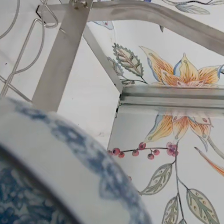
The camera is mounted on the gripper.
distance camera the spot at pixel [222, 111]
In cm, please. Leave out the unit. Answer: 55
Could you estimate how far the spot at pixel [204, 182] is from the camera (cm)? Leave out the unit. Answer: 52
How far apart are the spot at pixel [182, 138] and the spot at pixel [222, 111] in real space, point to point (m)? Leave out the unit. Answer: 0.09
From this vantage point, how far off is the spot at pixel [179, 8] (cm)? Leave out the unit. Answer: 42
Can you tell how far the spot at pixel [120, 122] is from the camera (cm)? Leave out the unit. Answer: 64
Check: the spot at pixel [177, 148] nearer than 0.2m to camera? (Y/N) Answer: N
